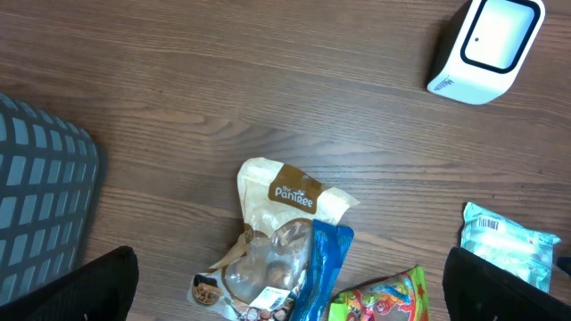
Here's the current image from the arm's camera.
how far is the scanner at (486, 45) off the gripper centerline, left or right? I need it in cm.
For the fingers to line up with the scanner at (486, 45), the hand should shift 24.9cm right.
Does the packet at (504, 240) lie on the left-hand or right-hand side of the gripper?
Relative to the gripper, the packet at (504, 240) is on the right.
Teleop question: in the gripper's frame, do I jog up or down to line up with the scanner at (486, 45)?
In the end effector's frame, pointing straight at the scanner at (486, 45) requires the gripper to move up.
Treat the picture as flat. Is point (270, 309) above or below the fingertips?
Point (270, 309) appears below the fingertips in the picture.
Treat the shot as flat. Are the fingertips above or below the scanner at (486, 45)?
The fingertips appear below the scanner at (486, 45) in the shot.
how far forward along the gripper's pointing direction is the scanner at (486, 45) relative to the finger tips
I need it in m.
Measured along the approach axis, the fingertips are short of the scanner at (486, 45) by 0.314m.
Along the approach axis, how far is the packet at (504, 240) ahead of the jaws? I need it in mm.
Moving straight along its axis, the tool tip reaches the level of the packet at (504, 240) after 235mm.
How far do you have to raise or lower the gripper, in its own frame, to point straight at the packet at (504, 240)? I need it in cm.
The up/down offset of the packet at (504, 240) from the tool axis, in the tool frame, is 19.7cm down.
